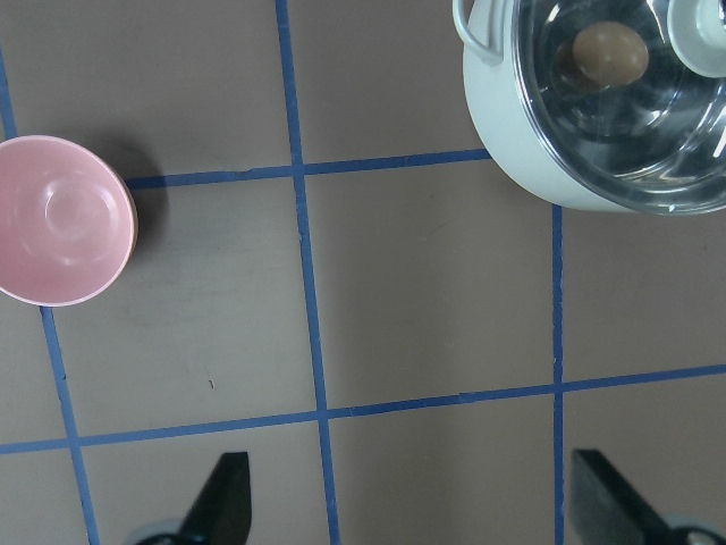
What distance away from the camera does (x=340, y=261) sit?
490mm

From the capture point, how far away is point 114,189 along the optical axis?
44.5 cm

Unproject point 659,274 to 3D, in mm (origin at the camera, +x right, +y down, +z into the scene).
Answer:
(288, 3, 517)

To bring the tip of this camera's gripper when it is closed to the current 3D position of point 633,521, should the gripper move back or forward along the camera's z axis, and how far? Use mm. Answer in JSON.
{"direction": "back", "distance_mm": 49}

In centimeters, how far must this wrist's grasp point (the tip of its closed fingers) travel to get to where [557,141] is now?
26.7

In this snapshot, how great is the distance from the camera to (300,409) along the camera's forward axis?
20.28 inches

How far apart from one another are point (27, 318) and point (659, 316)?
0.605m

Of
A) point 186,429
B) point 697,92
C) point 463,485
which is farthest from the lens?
point 463,485

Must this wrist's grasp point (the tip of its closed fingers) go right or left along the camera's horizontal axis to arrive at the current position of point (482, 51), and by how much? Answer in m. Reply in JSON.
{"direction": "right", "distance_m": 0.066}

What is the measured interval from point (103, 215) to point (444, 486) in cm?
42.0

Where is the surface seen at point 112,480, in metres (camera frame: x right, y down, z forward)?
(-0.251, 0.206, 0.514)

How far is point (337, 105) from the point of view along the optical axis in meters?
0.463

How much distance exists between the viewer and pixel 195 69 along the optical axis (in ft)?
1.472

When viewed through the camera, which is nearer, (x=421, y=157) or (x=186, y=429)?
(x=421, y=157)

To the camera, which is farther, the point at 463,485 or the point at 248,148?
the point at 463,485

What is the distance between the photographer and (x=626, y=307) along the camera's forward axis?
1.709 feet

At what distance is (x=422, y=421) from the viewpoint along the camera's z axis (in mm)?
527

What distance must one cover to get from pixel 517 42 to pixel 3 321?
49.1cm

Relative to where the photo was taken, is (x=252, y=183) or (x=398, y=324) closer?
(x=252, y=183)

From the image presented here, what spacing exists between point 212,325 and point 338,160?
19.3cm

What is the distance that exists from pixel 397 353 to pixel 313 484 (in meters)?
0.160

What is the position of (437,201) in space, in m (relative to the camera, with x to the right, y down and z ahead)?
(0.064, -0.065, 0.486)

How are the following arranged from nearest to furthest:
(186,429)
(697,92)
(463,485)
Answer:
(697,92), (186,429), (463,485)

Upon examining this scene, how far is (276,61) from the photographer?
452 mm

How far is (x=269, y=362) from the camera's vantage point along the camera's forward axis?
0.504m

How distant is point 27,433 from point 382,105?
455 millimetres

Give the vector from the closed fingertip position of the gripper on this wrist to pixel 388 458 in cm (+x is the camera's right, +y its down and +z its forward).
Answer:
(0.9, 13.1, 37.2)
